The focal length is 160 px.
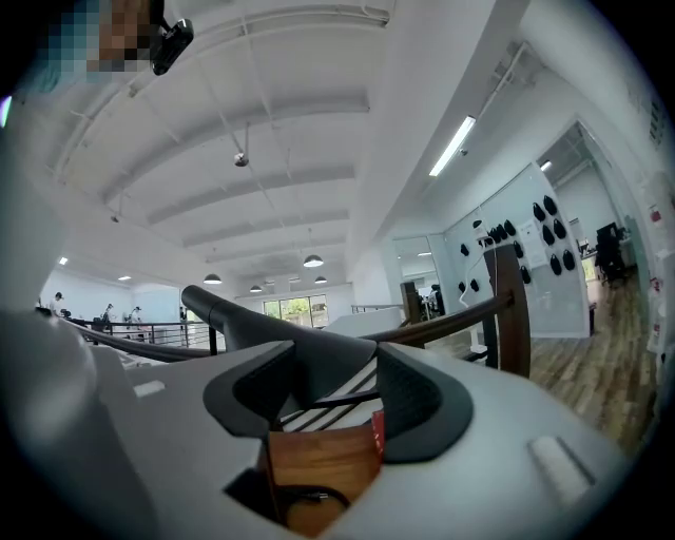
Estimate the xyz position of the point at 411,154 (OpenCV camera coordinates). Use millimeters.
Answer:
(701, -1003, 1187)

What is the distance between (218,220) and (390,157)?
165.02 inches

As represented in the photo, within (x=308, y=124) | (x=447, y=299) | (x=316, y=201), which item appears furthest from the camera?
(x=316, y=201)

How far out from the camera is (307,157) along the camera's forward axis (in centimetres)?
253.6

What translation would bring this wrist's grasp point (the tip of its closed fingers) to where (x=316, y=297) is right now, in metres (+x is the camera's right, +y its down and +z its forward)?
(-0.632, 1.143, 5.646)

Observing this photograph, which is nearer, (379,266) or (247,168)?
(247,168)

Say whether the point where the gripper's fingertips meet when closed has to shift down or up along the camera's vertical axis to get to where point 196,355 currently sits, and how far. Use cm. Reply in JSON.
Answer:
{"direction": "down", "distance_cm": 33.0}

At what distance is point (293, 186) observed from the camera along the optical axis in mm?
3100

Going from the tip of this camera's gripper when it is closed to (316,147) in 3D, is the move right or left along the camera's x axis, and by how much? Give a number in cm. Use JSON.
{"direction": "left", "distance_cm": 28.9}

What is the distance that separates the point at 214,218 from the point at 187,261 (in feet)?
7.110

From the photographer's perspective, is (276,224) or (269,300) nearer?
(276,224)

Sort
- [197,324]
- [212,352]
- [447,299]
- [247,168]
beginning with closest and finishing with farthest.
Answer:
[212,352], [247,168], [447,299], [197,324]

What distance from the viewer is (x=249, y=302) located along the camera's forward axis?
569.4 cm

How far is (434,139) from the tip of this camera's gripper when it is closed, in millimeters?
1490

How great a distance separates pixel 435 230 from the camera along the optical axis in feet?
10.752

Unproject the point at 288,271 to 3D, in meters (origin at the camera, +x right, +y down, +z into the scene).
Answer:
(-1.755, 0.236, 5.958)

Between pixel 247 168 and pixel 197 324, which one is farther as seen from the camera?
pixel 197 324

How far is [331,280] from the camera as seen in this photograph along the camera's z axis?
5954mm

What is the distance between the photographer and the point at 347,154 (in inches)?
102.65

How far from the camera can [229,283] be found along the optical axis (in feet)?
18.240

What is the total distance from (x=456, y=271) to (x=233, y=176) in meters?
5.005

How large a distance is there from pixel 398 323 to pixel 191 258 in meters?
6.174

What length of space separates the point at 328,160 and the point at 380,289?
113.25 inches

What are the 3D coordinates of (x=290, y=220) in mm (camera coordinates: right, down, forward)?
(-1216, -1237, 4260)

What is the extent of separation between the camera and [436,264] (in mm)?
3151

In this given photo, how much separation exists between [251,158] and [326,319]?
5.135 metres

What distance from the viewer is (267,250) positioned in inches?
199.92
